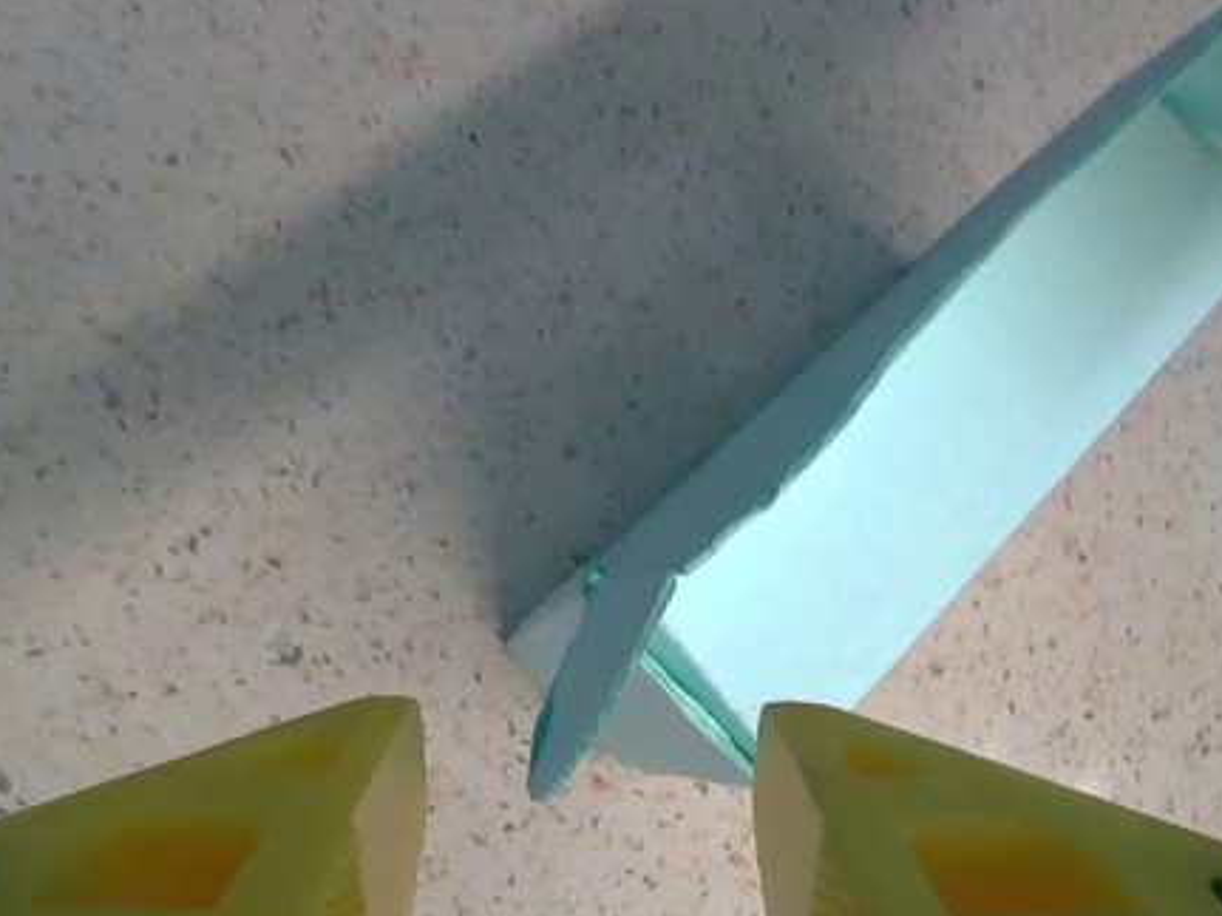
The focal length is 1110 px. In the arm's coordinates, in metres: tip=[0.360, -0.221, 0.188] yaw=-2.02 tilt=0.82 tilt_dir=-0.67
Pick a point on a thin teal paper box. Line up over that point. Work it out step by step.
Thin teal paper box: at (798, 562)
Spot straight below the gripper: (430, 730)
Offset right in the image ≈ 0.047 m
Offset up in the image ≈ 0.026 m
Image right, in the arm's axes = (cos(yaw), sin(yaw)) = (cos(-2.02), sin(-2.02)) = (-0.434, -0.901)
Image up, in the arm's axes = (-sin(yaw), cos(yaw)) = (0.901, -0.434)
Move = offset right * image right + offset up * image up = 0.047 * (-0.434, -0.901) + 0.026 * (0.901, -0.434) = (0.003, -0.054) m
New position = tip + move = (0.360, -0.221) + (0.003, -0.054) = (0.363, -0.275) m
Distance to move = sqrt(0.003^2 + (-0.054)^2) = 0.054 m
Already lined up (within 0.02 m)? 0.054 >= 0.02, so no
